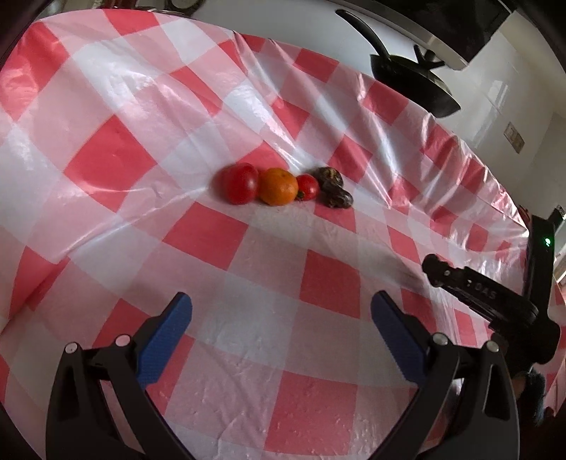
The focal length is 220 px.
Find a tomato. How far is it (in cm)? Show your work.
Pixel: (241, 183)
Edges: (240, 163), (240, 204)
Size in the image = 204 − 163 = 41 px
Physical size ≈ 3.8 cm
Distance from the camera = focal length × physical size ÷ size in the image = 220 × 3.8 ÷ 41 = 20.4 cm
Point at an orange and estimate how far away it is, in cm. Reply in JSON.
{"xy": [278, 187], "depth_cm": 20.7}
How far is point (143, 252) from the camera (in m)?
0.14
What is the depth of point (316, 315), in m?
0.15
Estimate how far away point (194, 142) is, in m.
0.15
